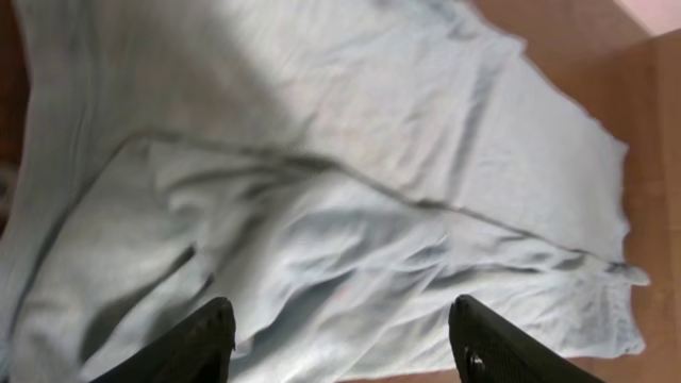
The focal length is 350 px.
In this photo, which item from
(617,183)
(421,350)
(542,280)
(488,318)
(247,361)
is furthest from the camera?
(617,183)

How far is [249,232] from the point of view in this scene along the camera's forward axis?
0.594ft

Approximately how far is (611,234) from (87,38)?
655 millimetres

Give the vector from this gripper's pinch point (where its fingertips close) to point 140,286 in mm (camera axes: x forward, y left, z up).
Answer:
(56, 88, -8)

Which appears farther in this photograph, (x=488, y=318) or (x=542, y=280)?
(x=542, y=280)

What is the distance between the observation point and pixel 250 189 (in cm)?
18.4

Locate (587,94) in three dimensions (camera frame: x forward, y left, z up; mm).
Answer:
(500, -357, 143)

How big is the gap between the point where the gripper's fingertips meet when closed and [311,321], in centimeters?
11.2

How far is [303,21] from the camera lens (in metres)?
0.21

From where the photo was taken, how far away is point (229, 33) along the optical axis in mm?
182

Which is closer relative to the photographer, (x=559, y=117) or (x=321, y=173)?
(x=321, y=173)

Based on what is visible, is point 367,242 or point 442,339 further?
point 442,339

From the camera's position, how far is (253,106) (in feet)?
0.62

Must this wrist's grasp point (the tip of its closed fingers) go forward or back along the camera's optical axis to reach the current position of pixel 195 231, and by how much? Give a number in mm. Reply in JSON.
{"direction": "forward", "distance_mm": 71}

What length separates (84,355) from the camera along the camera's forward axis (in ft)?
0.45

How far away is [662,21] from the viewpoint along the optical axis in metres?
0.68

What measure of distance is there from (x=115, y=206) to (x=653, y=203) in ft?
2.92

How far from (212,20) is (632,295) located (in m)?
0.73

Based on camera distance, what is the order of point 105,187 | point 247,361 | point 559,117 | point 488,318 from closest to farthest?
point 488,318
point 105,187
point 247,361
point 559,117

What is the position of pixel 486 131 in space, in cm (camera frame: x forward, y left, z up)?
(32.7, -13.6, 5.8)

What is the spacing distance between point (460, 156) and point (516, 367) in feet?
0.83

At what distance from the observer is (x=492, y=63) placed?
339mm

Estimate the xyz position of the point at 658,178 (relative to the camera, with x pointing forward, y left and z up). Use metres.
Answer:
(0.705, -0.649, 0.029)

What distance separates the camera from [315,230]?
203 mm

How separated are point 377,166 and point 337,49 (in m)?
0.08

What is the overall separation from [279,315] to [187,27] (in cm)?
15.6

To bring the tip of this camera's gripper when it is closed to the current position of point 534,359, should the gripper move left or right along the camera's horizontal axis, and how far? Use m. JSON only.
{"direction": "right", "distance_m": 0.035}
